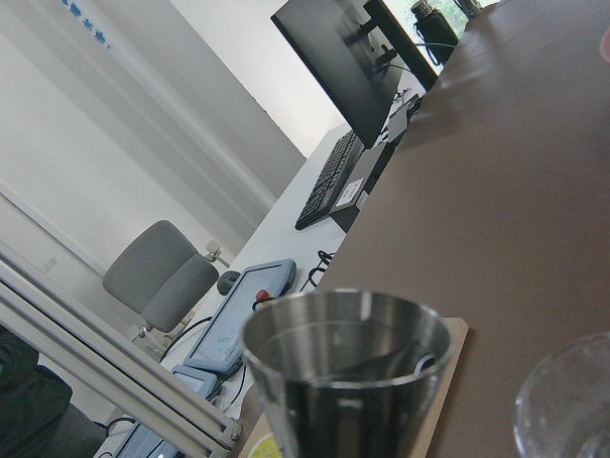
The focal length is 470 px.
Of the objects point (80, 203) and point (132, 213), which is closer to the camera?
point (80, 203)

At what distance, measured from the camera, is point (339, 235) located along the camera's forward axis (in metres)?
1.079

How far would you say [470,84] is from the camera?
0.922m

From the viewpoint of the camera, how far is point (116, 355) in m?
0.529

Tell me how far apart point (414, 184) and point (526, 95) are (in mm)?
218

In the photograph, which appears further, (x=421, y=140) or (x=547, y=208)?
(x=421, y=140)

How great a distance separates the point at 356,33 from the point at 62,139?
6.296 ft

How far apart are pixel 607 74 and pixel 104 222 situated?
236.4 cm

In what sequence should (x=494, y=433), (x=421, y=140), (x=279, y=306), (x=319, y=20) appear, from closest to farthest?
(x=279, y=306) < (x=494, y=433) < (x=421, y=140) < (x=319, y=20)

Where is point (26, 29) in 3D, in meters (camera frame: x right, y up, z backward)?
(-1.424, 1.020, -2.375)

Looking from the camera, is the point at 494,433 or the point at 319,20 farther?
the point at 319,20

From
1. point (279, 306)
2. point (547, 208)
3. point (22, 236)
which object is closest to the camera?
point (279, 306)

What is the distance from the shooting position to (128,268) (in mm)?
2244

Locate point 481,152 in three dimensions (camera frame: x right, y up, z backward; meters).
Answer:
(0.265, 0.115, -0.707)

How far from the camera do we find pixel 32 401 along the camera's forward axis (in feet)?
4.484

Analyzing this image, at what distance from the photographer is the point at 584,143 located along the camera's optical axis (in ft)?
1.837

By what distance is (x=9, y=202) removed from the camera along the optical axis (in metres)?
2.208

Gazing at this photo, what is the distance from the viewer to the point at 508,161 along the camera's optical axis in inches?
25.20

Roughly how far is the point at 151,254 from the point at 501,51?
6.005ft

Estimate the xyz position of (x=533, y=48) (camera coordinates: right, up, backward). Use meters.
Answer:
(0.411, 0.323, -0.843)

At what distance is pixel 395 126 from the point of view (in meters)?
1.189

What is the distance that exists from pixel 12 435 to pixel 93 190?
1.444 metres

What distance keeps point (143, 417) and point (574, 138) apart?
0.614m
